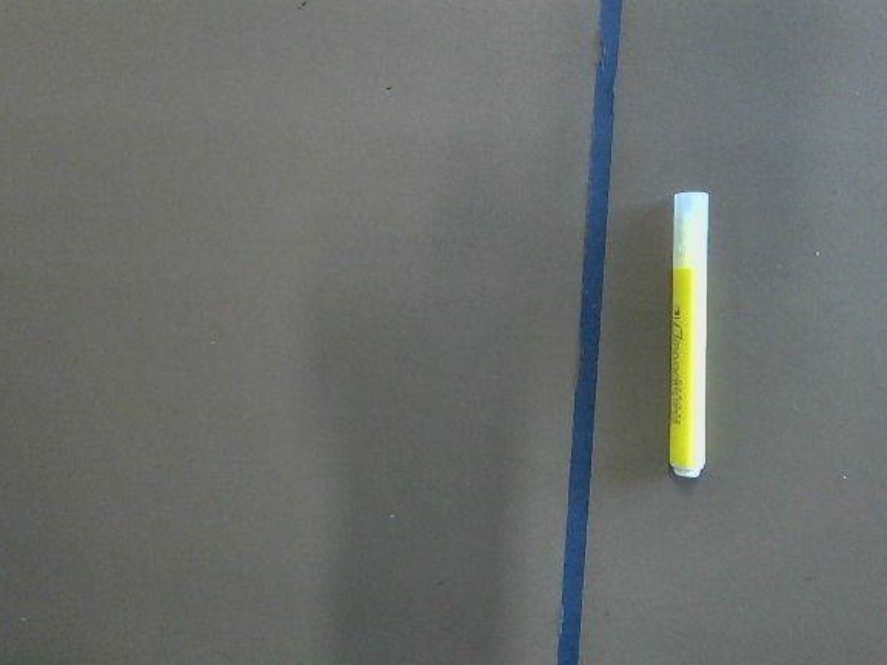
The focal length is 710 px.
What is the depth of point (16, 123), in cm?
39.7
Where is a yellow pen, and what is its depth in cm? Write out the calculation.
Location: (689, 302)
Endpoints: (686, 476), (690, 193)
Apparent size = √((690 − 686)² + (476 − 193)²) = 283 px
Real size ≈ 13.2 cm
Distance from the camera = focal length × real size / apparent size = 710 × 13.2 / 283 = 33.1 cm
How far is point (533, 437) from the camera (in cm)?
35.3
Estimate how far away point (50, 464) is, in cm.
39.2
